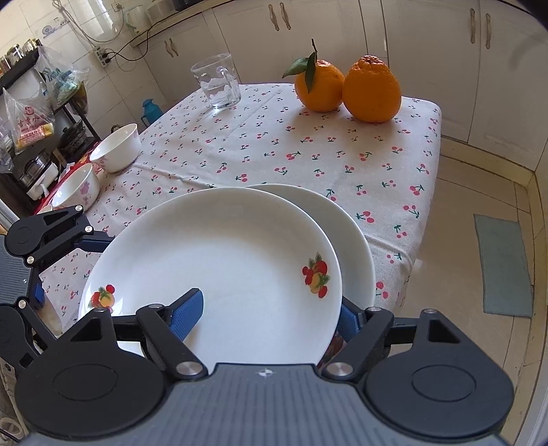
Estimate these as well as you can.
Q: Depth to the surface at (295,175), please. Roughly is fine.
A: 27 cm from the camera.
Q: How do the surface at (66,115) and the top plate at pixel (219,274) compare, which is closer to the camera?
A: That would be the top plate at pixel (219,274).
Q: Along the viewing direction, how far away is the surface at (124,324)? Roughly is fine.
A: 8 cm.
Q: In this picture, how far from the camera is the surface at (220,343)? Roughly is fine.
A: 14 cm or so.
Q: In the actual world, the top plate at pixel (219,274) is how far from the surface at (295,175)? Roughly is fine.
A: My estimate is 15 cm.
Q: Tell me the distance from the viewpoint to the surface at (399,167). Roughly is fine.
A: Around 24 cm.
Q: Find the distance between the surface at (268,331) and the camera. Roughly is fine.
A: The camera is 14 cm from the surface at (268,331).
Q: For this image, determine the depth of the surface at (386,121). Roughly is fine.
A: It's about 29 cm away.
